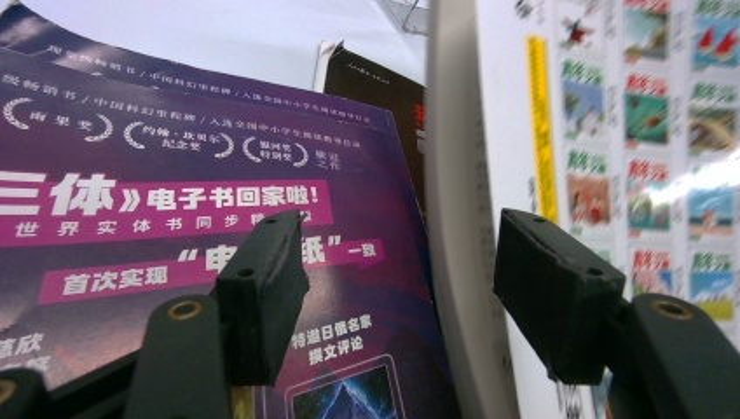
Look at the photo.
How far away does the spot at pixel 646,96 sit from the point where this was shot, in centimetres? Maybe 16.5 cm.
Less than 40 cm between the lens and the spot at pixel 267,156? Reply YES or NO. YES.
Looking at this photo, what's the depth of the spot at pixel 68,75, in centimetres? The camera is 14.8 cm from the spot at pixel 68,75.
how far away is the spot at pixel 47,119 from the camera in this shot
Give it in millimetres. 133 mm from the camera.
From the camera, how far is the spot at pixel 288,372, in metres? I'd say 0.122 m.
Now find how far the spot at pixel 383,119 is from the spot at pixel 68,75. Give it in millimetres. Estimated: 151 mm.
